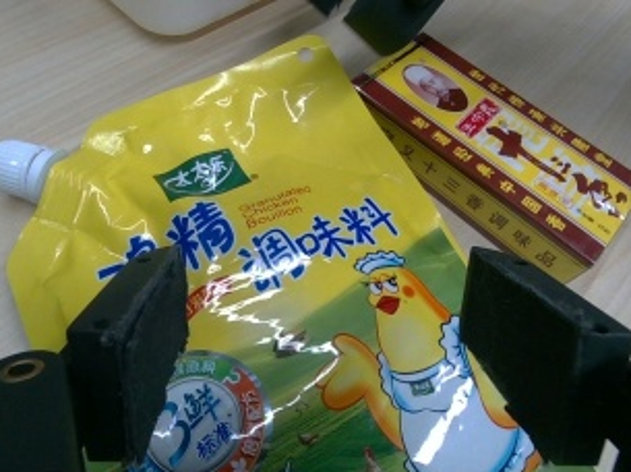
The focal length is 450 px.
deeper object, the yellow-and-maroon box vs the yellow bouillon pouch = yellow-and-maroon box
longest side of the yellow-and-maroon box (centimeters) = 12
